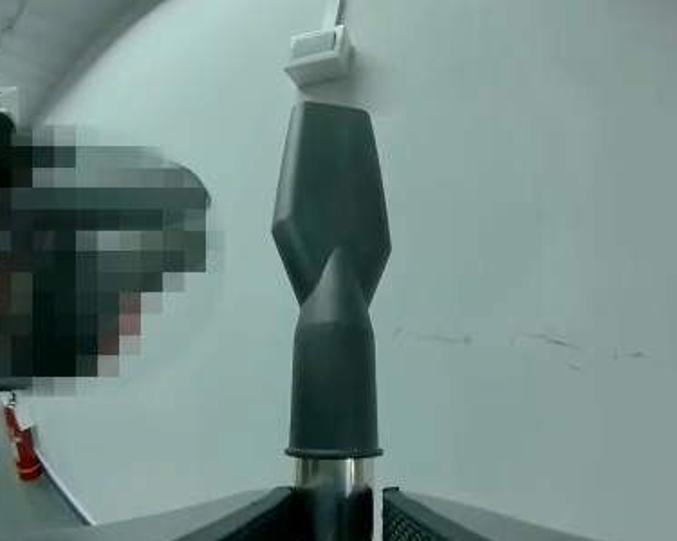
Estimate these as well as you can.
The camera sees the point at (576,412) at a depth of 22.8 cm.
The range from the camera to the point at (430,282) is 31.7 cm.
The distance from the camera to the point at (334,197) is 12.4 cm.
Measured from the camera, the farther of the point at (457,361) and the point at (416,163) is the point at (416,163).
